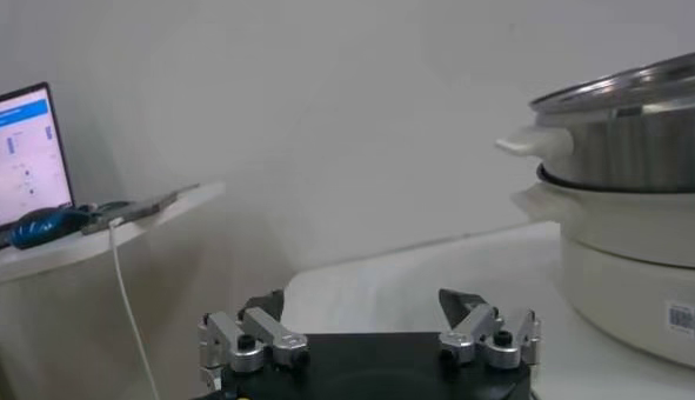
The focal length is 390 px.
What depth does the camera see the laptop at 9,157 at?
(A) 428 mm
(B) 680 mm
(C) 270 mm
(D) 170 mm
Answer:
(B)
What depth does the camera see the point at 349,167 at?
(A) 690 mm
(B) 153 mm
(C) 418 mm
(D) 253 mm
Answer:
(A)
What depth does the camera see the point at 109,8 at?
(A) 1131 mm
(B) 683 mm
Answer:
(B)
What depth does the camera see the point at 88,193 at?
(A) 771 mm
(B) 1349 mm
Answer:
(A)
What depth does the camera see the point at 548,380 at?
(A) 89 mm
(B) 616 mm
(C) 323 mm
(D) 169 mm
Answer:
(C)
What depth does the camera see the point at 616,8 at?
(A) 3889 mm
(B) 2060 mm
(C) 1091 mm
(D) 578 mm
Answer:
(D)
Determine the distance from the point at 349,167 to the laptop at 9,157.
(A) 1181 mm
(B) 611 mm
Answer:
(B)
